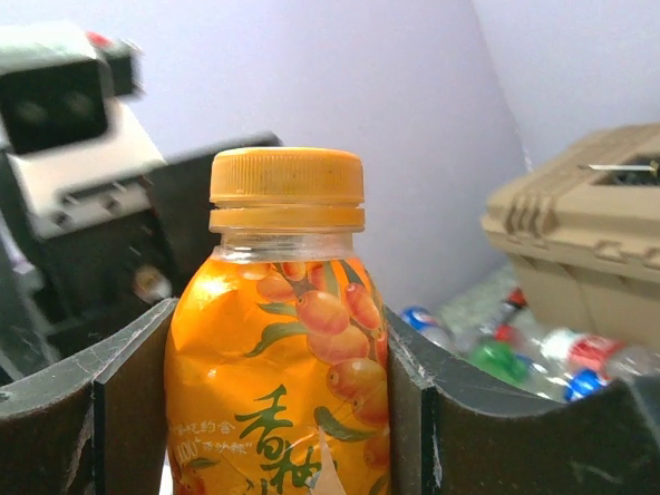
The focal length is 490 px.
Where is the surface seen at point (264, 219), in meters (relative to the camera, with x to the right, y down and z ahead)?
(-0.015, -0.007, 0.110)

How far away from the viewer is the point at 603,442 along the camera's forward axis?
1.62 inches

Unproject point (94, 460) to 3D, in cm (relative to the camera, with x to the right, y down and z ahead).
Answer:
(-4.0, 3.6, 7.8)

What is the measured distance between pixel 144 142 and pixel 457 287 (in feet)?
2.544

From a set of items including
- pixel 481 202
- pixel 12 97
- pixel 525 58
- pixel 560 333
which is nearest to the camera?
pixel 12 97

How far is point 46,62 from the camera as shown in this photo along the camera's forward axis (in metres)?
0.164

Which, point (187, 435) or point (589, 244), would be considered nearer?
point (187, 435)

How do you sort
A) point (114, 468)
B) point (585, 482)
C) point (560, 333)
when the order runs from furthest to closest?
point (560, 333) → point (114, 468) → point (585, 482)

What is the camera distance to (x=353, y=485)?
0.342 ft

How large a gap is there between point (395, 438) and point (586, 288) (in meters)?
0.525

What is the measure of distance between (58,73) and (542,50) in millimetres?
787

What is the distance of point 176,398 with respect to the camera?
4.21 inches

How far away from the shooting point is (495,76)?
2.890ft

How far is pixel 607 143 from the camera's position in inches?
24.01

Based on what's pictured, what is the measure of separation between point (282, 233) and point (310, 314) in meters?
0.020

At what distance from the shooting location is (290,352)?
10.3 centimetres

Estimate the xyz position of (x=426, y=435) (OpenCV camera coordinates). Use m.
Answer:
(0.016, 0.031, 0.082)

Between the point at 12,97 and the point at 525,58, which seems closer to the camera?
the point at 12,97

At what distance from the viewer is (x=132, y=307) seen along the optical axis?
0.197 meters

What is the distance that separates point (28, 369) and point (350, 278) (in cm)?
10.8

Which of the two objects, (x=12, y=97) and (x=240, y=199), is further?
(x=12, y=97)

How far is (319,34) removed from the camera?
748mm

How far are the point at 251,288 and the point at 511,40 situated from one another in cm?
85.4
